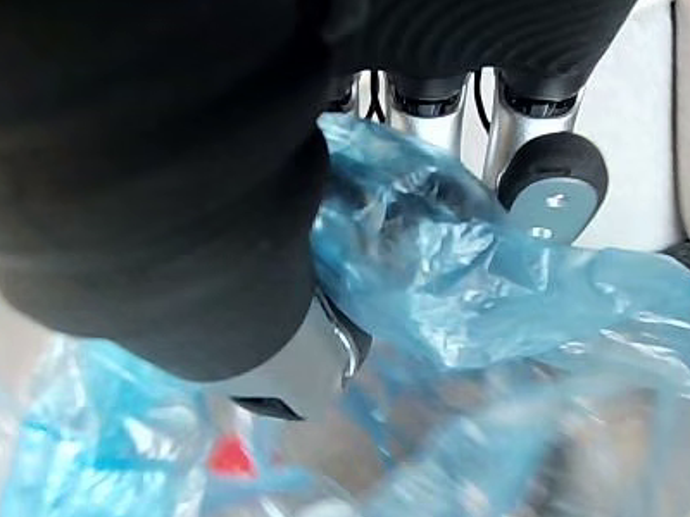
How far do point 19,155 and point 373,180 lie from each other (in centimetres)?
7.7

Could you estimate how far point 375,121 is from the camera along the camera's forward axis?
12.2 centimetres

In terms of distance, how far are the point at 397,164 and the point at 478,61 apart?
44 mm

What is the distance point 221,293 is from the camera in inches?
2.69

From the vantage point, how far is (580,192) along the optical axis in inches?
4.16

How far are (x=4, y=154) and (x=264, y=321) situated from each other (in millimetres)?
40

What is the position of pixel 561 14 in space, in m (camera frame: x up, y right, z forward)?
(0.030, 0.027, 0.063)

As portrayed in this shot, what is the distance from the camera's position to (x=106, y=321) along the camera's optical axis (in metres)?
0.069

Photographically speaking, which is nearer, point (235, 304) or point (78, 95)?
point (78, 95)

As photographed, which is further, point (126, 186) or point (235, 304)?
point (235, 304)

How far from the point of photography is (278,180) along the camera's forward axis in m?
0.063

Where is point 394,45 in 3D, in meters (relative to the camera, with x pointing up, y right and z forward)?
(0.029, 0.007, 0.071)

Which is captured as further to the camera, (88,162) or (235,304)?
(235,304)

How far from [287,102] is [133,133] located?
0.017 meters

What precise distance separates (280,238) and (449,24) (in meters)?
0.035

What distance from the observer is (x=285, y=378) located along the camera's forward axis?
3.72 inches

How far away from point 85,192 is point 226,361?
3.9 centimetres

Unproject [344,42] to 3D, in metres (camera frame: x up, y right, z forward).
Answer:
(0.028, 0.000, 0.067)

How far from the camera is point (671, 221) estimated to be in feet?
1.110

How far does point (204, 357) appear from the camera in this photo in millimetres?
79

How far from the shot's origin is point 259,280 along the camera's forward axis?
7.0cm
